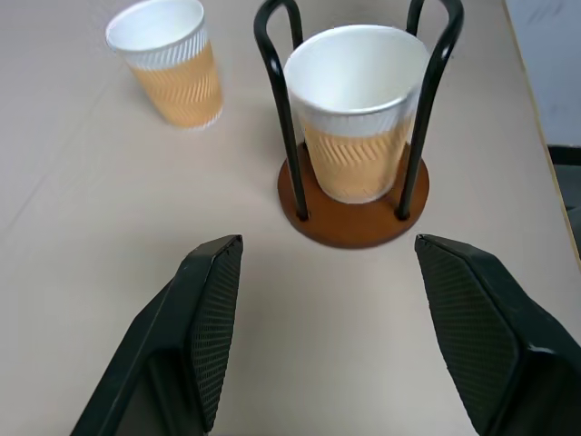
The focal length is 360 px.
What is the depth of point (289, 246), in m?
0.239
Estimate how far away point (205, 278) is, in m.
0.072
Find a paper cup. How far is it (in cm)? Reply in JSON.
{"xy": [182, 94], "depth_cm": 27.3}
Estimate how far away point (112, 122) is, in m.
0.333
